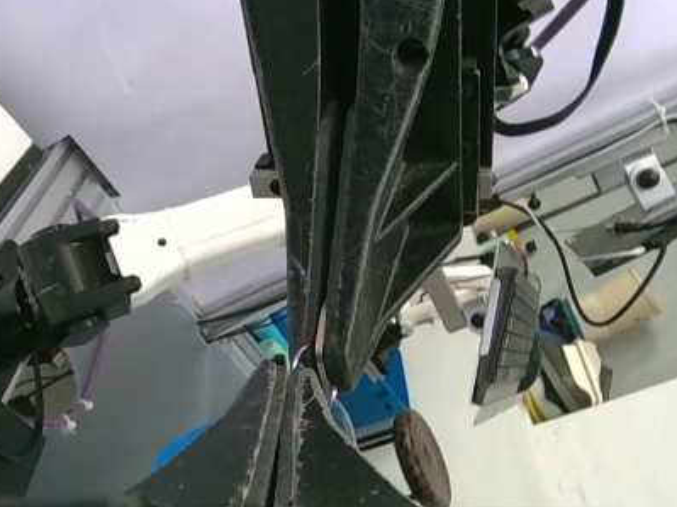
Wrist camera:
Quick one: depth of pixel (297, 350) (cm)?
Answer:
15 centimeters.
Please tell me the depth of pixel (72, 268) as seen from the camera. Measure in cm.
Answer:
47 centimeters.
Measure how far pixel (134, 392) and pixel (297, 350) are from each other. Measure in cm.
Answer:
59 centimeters.
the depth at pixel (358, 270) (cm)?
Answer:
15 centimeters.
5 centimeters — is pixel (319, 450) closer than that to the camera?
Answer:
No.
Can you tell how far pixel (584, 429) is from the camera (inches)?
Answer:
97 inches.
